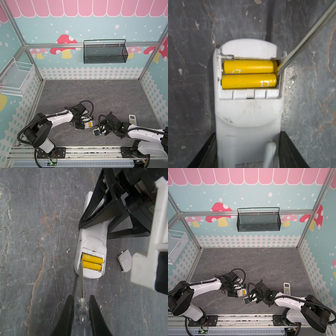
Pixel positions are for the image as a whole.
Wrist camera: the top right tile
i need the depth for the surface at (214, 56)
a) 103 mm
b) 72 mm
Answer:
b)
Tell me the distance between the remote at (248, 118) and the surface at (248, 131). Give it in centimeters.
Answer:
1.1 cm
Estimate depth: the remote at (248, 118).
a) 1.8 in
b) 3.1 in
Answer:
b)
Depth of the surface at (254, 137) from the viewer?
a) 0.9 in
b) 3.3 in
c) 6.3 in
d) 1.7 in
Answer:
b)
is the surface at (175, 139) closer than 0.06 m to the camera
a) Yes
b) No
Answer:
b)
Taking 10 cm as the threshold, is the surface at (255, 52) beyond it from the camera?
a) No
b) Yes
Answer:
a)
